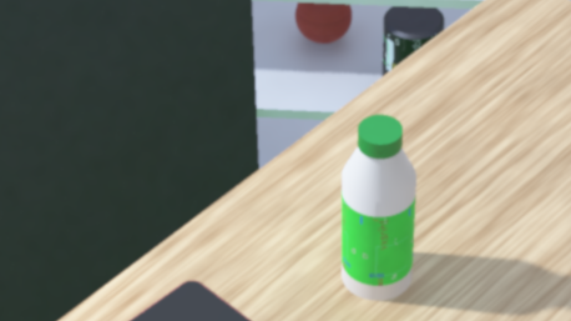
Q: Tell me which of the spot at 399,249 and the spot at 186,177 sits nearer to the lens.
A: The spot at 399,249.
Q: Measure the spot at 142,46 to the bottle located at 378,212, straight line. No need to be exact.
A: 0.6 m.
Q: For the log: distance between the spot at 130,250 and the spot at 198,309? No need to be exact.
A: 0.7 m.
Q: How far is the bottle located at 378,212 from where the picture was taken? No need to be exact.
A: 1.2 m.
